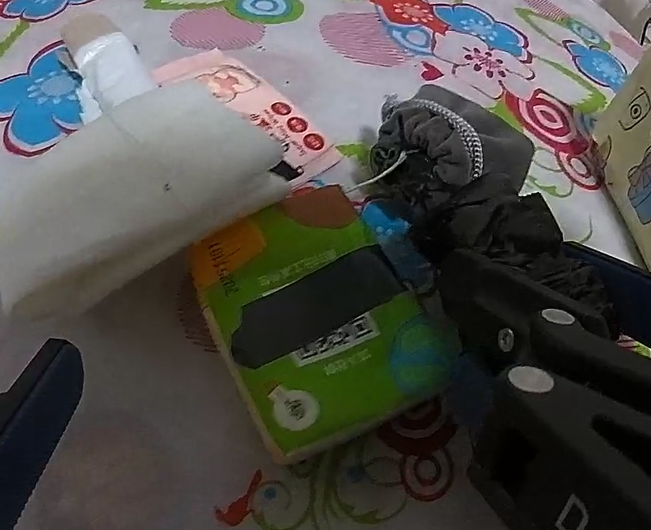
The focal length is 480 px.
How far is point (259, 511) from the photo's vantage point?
115 millimetres

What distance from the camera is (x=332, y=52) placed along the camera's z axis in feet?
0.785

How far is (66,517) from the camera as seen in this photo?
102mm

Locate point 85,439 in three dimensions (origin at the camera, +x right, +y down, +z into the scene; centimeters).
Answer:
(-6.4, 5.0, 11.5)

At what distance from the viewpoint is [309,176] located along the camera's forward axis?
0.591 ft

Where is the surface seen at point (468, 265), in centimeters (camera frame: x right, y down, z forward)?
(3.6, 0.1, 11.9)

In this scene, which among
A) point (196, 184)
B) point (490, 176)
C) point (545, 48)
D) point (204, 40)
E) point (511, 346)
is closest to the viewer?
point (511, 346)

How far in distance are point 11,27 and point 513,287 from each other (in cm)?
29.9

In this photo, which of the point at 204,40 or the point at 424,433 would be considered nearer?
the point at 424,433

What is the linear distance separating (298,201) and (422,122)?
52 mm

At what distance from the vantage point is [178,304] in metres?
0.145

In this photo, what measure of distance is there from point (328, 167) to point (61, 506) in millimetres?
150

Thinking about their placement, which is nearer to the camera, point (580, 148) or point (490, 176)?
point (490, 176)

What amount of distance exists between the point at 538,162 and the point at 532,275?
0.122 metres

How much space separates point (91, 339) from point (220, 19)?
0.201 meters

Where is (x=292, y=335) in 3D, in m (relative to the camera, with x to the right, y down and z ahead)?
(-0.008, 0.018, 0.122)

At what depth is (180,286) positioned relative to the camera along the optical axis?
0.148 metres

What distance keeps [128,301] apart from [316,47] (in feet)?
0.568

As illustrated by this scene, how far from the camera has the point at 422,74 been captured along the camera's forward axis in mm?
241

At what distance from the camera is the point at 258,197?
13.2 centimetres

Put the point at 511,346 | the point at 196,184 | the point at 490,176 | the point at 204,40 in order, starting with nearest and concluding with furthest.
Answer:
the point at 511,346 < the point at 196,184 < the point at 490,176 < the point at 204,40

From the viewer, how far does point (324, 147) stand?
18.7 centimetres
